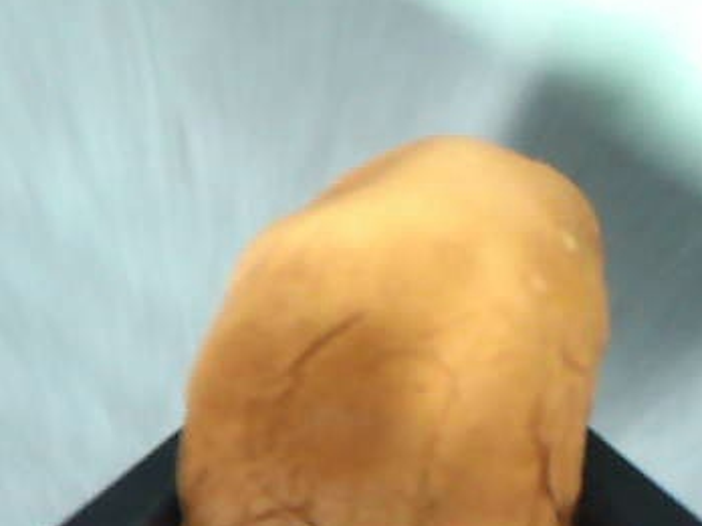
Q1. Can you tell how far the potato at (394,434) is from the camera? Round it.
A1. 0.09 metres.

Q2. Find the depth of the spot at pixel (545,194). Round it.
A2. 0.10 metres.

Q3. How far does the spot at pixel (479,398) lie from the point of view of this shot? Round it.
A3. 0.09 metres.

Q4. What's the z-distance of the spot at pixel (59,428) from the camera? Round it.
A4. 0.23 metres.

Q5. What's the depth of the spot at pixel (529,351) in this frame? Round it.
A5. 0.09 metres.

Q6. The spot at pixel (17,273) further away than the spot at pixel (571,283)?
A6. Yes.

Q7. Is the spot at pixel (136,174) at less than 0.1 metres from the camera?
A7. No.

